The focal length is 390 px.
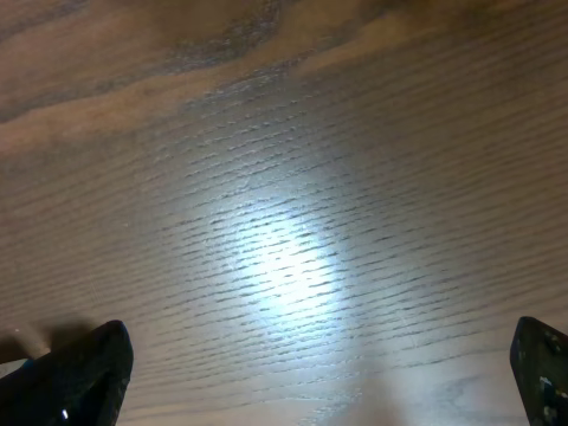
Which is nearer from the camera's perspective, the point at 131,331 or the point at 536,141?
the point at 536,141

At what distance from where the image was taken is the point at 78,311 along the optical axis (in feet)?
0.69

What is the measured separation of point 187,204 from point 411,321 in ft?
0.41

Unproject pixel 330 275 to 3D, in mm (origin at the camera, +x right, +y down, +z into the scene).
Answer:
(23, 30, 186)

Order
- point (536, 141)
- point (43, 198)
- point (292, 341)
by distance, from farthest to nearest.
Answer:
point (292, 341)
point (43, 198)
point (536, 141)

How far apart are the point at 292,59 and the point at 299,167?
4.3 cm

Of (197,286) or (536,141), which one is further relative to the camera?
(197,286)

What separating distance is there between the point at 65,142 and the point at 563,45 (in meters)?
0.20

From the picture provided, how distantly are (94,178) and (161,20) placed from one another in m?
0.07

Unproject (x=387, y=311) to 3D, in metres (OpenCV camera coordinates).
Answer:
(0.053, 0.050, 0.192)

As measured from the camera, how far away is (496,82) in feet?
0.47

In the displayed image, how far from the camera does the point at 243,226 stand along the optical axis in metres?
0.18

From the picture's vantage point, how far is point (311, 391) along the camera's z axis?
219 millimetres

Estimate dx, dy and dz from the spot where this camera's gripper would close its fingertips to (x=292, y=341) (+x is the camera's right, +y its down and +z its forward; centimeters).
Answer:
(-0.2, 3.4, 11.0)

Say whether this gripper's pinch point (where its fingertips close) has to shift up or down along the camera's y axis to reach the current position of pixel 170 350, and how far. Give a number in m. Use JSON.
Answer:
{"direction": "down", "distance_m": 0.041}

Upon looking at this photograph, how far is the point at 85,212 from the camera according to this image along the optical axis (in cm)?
18.4

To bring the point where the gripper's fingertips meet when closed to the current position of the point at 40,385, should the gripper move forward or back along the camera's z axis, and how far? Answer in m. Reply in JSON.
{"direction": "back", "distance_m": 0.025}

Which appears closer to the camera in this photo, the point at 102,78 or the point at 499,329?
the point at 102,78

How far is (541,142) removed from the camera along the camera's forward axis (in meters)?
0.15

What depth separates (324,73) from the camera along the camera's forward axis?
0.15 metres

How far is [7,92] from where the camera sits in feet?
0.54

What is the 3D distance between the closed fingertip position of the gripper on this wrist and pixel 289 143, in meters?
0.09

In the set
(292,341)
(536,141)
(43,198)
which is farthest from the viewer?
(292,341)

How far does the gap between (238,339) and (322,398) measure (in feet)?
0.21

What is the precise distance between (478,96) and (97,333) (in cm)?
15.0

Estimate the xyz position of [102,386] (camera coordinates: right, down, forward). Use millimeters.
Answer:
(-40, 38, 88)

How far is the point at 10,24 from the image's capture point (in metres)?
0.15
